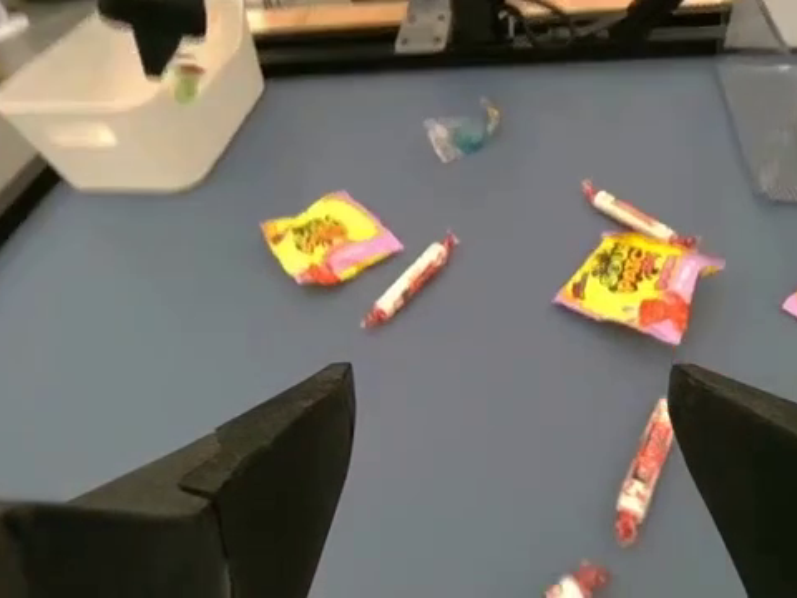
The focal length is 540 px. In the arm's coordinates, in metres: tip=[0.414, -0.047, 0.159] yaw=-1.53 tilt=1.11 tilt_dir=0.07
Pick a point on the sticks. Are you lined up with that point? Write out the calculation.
Sticks: pixel (407, 281)
Going straight down, the gripper lands: below the picture
Gap right in the picture: about -0.055 m
Gap up in the picture: about 0.180 m
Picture right, in the arm's axes = (cos(yaw), sin(yaw)) = (cos(-1.53), sin(-1.53)) = (0.041, -0.999)
Picture up, in the arm's axes = (-sin(yaw), cos(yaw)) = (0.999, 0.041)
Move = gap right * picture right + gap up * picture up = -0.055 * (0.041, -0.999) + 0.180 * (0.999, 0.041) = (0.178, 0.062) m
Target = tip + move = (0.414, -0.047) + (0.178, 0.062) = (0.592, 0.015) m
Length of the move = sqrt(0.178^2 + 0.062^2) = 0.188 m
Lined up (within 0.02 m)? 0.188 >= 0.02, so no
